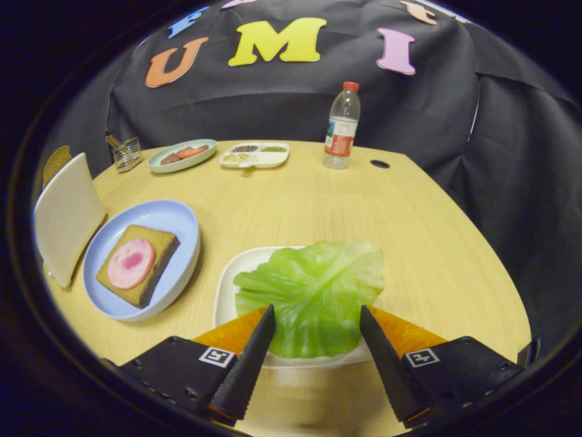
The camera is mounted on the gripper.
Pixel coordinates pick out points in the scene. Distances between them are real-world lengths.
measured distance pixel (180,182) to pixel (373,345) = 45.5 centimeters.
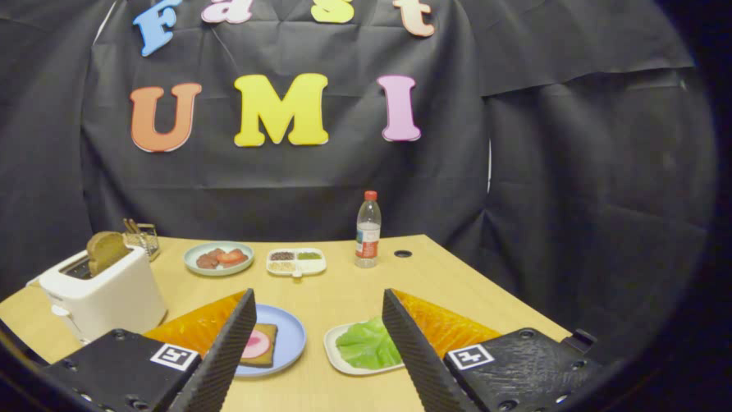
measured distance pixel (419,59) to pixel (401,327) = 116.6 centimeters.
